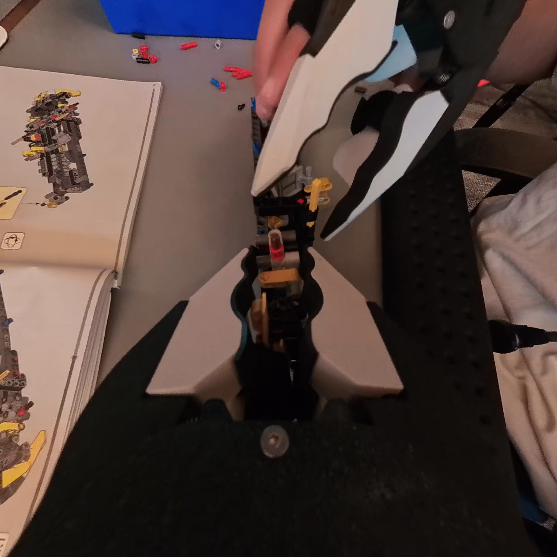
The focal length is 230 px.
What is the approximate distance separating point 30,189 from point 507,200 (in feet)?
1.74

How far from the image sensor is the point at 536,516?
263 mm

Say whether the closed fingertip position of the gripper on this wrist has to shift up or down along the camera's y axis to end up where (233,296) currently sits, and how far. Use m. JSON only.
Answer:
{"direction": "down", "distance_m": 0.022}

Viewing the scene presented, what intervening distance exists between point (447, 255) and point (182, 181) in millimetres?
291

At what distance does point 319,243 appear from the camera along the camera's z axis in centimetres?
25.1

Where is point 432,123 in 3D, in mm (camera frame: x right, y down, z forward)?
(90, -90, 137)

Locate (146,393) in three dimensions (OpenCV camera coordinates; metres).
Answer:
(-0.035, 0.031, 0.062)

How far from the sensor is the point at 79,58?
0.982 feet

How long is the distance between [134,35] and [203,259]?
35.6cm

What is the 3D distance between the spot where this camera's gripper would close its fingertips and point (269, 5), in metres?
0.13

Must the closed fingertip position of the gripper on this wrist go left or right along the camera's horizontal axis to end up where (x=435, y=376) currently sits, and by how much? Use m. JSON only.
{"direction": "right", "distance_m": 0.045}

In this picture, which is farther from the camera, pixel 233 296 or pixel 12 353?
pixel 12 353

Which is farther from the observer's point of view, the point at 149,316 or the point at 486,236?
the point at 486,236

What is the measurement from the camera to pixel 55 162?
0.798 feet

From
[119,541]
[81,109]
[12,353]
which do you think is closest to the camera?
[119,541]

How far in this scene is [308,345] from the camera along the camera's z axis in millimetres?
78

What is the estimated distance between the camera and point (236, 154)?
10.95 inches

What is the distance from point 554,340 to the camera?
19.5 centimetres

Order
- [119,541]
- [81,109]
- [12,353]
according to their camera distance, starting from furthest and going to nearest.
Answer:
[81,109]
[12,353]
[119,541]

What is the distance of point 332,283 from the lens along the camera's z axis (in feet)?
0.34

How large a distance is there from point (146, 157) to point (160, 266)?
0.436 ft

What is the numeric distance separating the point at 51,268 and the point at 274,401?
0.22 metres

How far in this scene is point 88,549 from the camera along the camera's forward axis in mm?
37

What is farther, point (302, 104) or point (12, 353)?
point (12, 353)

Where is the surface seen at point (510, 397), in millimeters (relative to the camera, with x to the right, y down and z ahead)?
(240, 123, 242)

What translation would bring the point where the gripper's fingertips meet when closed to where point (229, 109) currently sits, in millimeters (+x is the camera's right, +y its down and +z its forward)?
(-64, -204, 150)

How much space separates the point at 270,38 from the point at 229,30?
33.5cm
